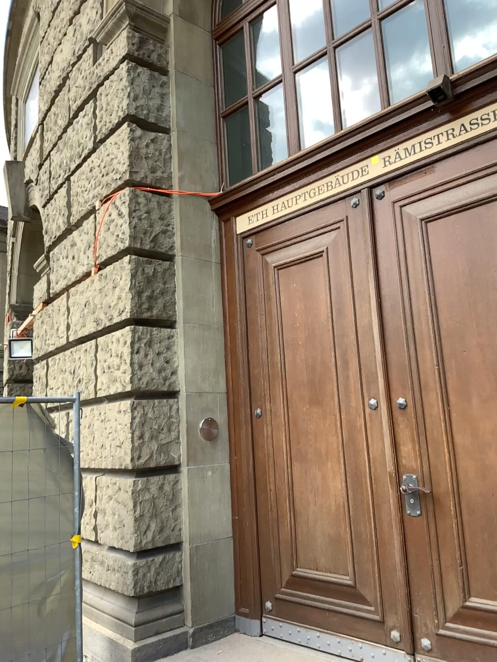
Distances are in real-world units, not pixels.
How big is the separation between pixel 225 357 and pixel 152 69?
7.39ft

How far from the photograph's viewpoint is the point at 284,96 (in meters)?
4.05

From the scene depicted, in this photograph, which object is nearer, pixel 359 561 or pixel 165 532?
pixel 359 561

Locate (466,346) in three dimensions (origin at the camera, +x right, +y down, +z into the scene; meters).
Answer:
(1.14, 0.09, 2.93)

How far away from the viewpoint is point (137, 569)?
3.53 m

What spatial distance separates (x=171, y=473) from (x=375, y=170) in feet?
7.86

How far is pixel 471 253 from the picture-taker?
115 inches

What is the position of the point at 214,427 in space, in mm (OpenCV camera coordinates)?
(-254, 715, 4055)

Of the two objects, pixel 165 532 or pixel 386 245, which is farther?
pixel 165 532

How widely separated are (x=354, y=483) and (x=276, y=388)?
0.85 metres

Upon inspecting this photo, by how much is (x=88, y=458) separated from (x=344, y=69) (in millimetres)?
3238

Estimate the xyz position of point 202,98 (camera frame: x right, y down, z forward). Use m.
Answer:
(-0.39, -1.87, 4.49)

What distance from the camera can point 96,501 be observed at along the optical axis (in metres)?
3.92

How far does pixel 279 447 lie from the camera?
3.76 metres

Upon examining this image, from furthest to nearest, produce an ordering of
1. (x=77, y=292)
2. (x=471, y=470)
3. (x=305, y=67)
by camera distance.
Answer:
(x=77, y=292) → (x=305, y=67) → (x=471, y=470)

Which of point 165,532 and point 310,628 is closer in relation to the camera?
point 310,628

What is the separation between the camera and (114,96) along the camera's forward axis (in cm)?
441

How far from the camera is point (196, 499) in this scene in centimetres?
386

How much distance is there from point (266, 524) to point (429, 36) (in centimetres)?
321

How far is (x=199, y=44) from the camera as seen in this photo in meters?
4.55

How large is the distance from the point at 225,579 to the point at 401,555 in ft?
4.46

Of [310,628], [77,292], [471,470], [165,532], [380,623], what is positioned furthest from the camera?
[77,292]

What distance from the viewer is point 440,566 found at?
2908mm
